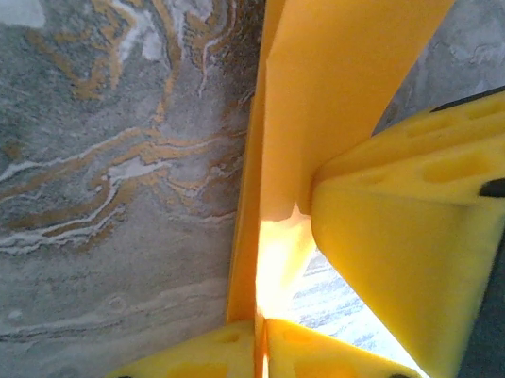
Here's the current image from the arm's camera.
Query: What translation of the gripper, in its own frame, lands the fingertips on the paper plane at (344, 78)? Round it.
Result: right by 0.02m, up by 0.06m, forward by 0.02m
